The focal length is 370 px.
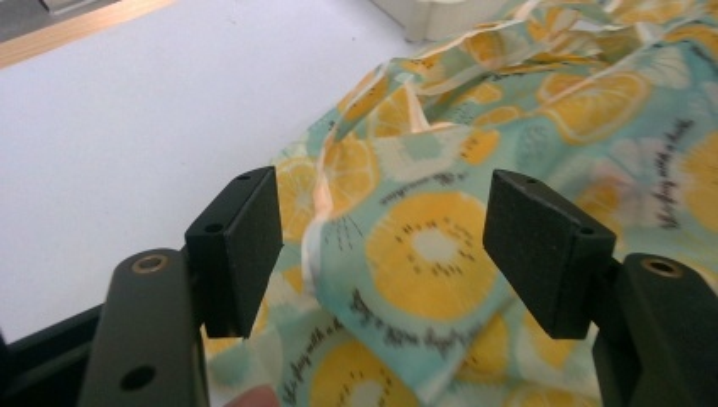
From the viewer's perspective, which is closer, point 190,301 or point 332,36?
point 190,301

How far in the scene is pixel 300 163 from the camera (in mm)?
185

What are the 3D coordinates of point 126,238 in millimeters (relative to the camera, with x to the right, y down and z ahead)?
(-132, 20, 207)

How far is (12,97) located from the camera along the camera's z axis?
254 millimetres

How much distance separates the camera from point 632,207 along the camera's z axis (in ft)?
0.492

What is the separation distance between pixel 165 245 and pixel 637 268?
0.212 meters

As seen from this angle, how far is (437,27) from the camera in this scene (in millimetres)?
283

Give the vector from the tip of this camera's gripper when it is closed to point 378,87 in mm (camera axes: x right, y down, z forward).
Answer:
(5, -53, 76)

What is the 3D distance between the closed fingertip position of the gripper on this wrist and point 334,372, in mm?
94

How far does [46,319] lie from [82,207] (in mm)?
64

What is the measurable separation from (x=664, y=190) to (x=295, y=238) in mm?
158

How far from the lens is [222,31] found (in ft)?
0.977

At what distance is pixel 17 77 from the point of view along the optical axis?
0.865 feet

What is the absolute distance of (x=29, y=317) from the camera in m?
0.184

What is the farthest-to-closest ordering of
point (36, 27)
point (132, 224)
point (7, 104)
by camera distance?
1. point (36, 27)
2. point (7, 104)
3. point (132, 224)

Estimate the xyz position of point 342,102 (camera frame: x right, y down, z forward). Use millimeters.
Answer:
(-8, -52, 188)

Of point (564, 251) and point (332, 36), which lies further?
point (332, 36)

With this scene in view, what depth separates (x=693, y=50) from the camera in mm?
159

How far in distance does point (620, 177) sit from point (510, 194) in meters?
0.084

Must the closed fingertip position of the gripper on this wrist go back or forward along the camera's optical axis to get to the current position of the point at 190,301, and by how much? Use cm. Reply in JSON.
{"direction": "back", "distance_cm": 4.3}

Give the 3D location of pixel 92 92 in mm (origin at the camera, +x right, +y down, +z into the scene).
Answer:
(-190, -79, 260)

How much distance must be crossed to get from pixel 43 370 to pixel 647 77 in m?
0.213

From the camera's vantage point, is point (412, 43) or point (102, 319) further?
point (412, 43)

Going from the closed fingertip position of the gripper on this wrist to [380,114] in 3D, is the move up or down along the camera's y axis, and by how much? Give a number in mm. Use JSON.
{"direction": "up", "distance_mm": 38}

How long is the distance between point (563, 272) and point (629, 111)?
0.110m

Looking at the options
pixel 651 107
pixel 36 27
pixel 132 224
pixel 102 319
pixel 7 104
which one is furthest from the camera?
pixel 36 27

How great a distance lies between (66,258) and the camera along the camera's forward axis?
200mm
